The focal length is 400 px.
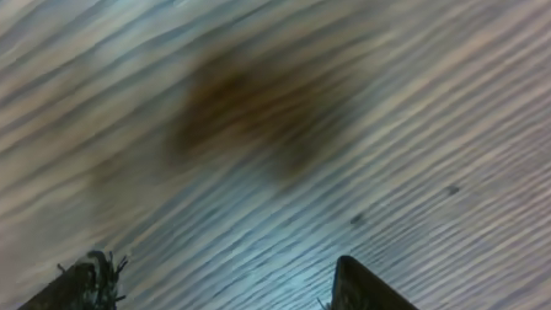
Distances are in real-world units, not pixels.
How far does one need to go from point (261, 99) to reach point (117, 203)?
56 millimetres

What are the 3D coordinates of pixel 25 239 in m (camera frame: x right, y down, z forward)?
(-0.080, 0.027, 0.121)

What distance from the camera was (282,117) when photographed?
12.2 centimetres

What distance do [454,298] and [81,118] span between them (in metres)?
0.137

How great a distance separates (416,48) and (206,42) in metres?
0.062

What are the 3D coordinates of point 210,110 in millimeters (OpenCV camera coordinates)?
(-19, -13, 118)

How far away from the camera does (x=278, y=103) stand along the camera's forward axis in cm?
12.0

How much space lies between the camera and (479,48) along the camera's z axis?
0.407 feet

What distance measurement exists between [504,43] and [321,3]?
57 mm

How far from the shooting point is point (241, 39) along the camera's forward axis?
113mm

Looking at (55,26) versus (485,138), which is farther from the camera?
(485,138)

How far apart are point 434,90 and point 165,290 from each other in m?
0.107

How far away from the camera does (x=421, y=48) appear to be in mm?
121

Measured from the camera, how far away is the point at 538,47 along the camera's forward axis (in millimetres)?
126

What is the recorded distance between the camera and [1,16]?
10.2 cm

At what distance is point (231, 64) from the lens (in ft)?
0.377

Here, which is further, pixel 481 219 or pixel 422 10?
pixel 481 219

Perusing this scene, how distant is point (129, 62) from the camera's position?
0.363 feet

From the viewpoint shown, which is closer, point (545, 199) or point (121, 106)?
point (121, 106)

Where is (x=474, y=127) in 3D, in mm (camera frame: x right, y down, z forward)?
(61, -9, 131)

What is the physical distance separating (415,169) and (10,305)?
140 mm
